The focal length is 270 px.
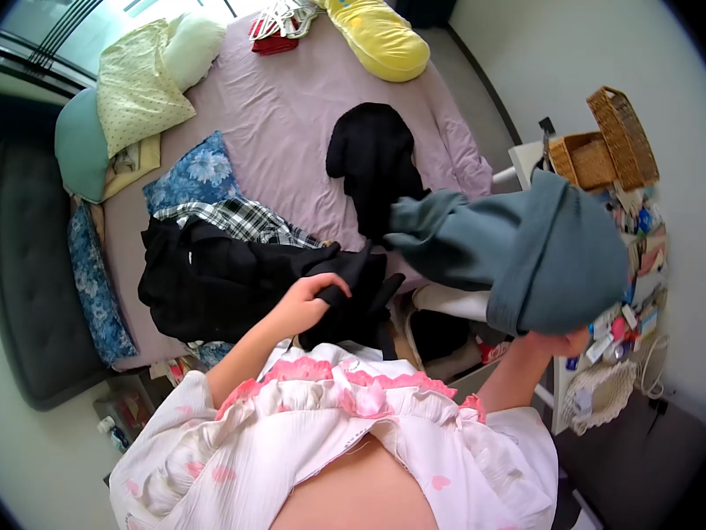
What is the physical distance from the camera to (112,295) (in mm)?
862

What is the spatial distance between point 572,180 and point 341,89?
2.676 feet

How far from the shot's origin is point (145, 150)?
0.79 m

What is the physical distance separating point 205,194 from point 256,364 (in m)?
0.67

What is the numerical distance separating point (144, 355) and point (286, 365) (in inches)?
44.63

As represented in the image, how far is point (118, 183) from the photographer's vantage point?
2.635ft

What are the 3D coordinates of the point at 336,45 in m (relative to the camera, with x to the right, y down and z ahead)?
(-0.053, -0.859, 0.805)

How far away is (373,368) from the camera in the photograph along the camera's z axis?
321 mm

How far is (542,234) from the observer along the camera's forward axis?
0.702 feet

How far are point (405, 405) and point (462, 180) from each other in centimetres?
81.9

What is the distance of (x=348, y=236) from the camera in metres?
0.89

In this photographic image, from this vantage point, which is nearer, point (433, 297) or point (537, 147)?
point (537, 147)

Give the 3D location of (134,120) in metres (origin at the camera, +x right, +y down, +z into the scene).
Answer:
(-0.780, -0.524, 0.631)

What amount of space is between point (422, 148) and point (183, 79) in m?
1.01

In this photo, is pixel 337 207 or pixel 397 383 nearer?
pixel 397 383

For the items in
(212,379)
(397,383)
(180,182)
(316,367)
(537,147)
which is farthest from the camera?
(180,182)

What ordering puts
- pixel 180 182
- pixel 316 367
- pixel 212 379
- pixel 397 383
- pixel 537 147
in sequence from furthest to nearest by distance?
1. pixel 180 182
2. pixel 537 147
3. pixel 212 379
4. pixel 397 383
5. pixel 316 367

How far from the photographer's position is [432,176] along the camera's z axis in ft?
2.89

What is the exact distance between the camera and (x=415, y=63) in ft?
2.42

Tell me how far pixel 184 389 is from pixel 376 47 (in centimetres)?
103.0

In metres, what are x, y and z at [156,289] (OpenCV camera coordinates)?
(-0.583, 0.076, 0.650)

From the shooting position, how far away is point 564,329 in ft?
0.63
